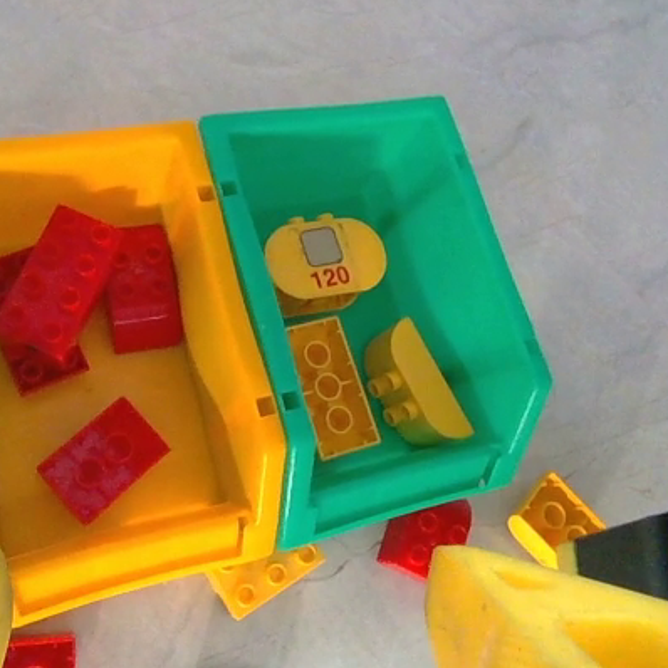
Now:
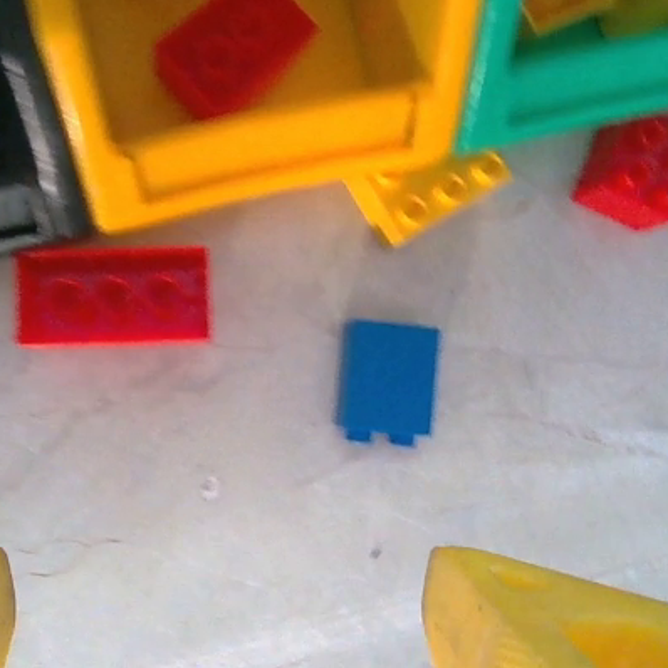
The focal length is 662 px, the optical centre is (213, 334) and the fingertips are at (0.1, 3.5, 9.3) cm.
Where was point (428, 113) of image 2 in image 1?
[251, 535]
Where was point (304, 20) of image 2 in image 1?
[159, 443]
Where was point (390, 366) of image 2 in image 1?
out of view
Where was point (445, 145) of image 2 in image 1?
[267, 551]
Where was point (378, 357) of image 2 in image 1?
out of view
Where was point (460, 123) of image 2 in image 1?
[277, 536]
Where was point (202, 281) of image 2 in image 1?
[69, 666]
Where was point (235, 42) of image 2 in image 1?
[104, 462]
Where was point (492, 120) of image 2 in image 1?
[301, 534]
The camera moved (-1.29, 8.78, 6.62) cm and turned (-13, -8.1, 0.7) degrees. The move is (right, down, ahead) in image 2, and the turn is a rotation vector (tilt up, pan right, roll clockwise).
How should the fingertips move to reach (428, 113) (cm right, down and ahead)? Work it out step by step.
Match in image 1: (251, 535)
Lens distortion: small
Corrected for the turn = (251, 535) rotated by (13, 8.1, -0.7) degrees = (345, 380)
Shift in y = 380 − 113 = 267 px
Pixels from centre = 380 − 334 = 46 px
Depth = (focal length × move down − pixels from centre × move ahead) ÷ shift = (662 × 8.78 − 46 × 6.62) ÷ 267 = (5812.36 − 304.52) ÷ 267 = 5507.84 ÷ 267 = 20.6 cm
Right of the camera = (x − centre x) × depth ÷ focal length = (428 − 213) × 20.6 ÷ 662 = 6.7 cm
Down from the camera = (y − centre y) × depth ÷ focal length = (113 − 334) × 20.6 ÷ 662 = -6.9 cm
From the fingertips = (right, down, depth) − fingertips = (6.7, -6.9, 20.6) − (0.1, 3.5, 9.3) = (6.6, -10.4, 11.3) cm
Would closing now pinch that exact spot? no
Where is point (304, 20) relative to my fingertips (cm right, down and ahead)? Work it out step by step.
Match in image 1: (159, 443)
Lens distortion: small
Corrected for the turn = (159, 443) rotated by (13, 8.1, -0.7) degrees = (254, 292)
Shift in y = 292 − 20 = 272 px
Pixels from centre = 292 − 334 = -42 px
Depth = (focal length × move down − pixels from centre × move ahead) ÷ shift = (662 × 8.78 − (-42) × 6.62) ÷ 272 = (5812.36 − (-278.04)) ÷ 272 = 6090.4 ÷ 272 = 22.4 cm
Right of the camera = (x − centre x) × depth ÷ focal length = (304 − 213) × 22.4 ÷ 662 = 3.1 cm
Down from the camera = (y − centre y) × depth ÷ focal length = (20 − 334) × 22.4 ÷ 662 = -10.6 cm
From the fingertips = (right, down, depth) − fingertips = (3.1, -10.6, 22.4) − (0.1, 3.5, 9.3) = (3.0, -14.1, 13.1) cm
Would closing now pinch that exact spot? no
